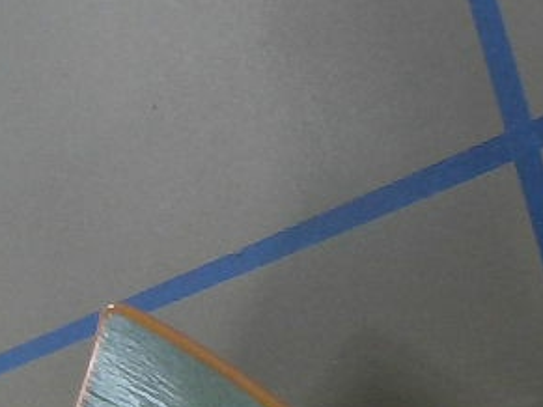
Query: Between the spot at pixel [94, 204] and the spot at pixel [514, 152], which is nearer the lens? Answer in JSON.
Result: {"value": "spot at pixel [514, 152]"}
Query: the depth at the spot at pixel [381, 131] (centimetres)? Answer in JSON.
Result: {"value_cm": 31.6}
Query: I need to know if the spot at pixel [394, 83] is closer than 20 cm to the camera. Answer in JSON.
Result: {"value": false}
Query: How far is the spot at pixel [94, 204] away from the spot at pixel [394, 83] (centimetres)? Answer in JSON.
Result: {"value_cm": 17.7}
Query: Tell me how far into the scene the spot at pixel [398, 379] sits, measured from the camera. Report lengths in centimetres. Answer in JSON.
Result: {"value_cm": 30.5}
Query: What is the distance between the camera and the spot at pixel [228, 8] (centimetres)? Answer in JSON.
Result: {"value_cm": 37.2}
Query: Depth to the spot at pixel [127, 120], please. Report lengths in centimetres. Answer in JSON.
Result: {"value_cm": 41.4}
